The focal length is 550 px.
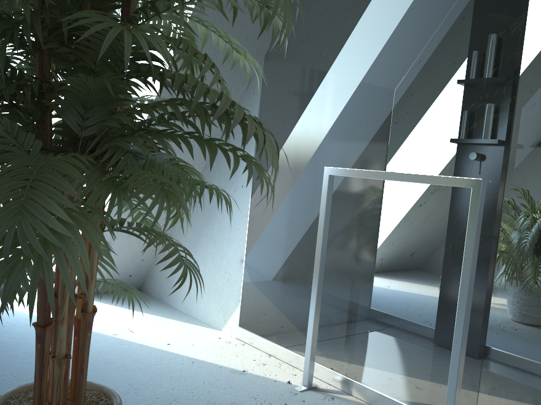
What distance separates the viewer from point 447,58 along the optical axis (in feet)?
6.02

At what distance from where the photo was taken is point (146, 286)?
3349 mm

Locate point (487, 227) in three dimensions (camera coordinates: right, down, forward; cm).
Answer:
(67, 8, 171)

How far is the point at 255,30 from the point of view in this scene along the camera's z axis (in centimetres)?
245

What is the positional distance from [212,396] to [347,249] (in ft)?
2.45

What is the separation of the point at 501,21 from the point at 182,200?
1.28 metres

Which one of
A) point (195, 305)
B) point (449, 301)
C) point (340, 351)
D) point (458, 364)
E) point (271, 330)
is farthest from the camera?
point (195, 305)

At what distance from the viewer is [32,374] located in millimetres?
1981

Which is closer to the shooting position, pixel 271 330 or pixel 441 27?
pixel 441 27

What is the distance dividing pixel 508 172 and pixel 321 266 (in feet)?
3.99

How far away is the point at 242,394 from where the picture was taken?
200 centimetres

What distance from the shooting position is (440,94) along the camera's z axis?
6.07 ft

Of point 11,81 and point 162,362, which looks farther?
point 162,362

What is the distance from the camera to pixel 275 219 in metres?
2.46

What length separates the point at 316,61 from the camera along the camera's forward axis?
7.53ft

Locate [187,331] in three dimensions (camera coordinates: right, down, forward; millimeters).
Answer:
(-410, 637, 2668)

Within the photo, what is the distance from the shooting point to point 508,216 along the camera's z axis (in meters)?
2.68

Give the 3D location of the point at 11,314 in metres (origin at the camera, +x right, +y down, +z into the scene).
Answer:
(-1.28, 0.55, 2.66)

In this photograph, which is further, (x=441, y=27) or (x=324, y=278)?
(x=324, y=278)

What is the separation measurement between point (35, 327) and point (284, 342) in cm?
139

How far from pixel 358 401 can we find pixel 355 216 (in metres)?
0.69

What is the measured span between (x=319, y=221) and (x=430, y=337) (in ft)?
1.86

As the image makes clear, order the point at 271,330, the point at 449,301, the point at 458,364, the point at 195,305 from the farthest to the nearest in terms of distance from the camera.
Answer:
the point at 195,305 > the point at 271,330 > the point at 449,301 > the point at 458,364
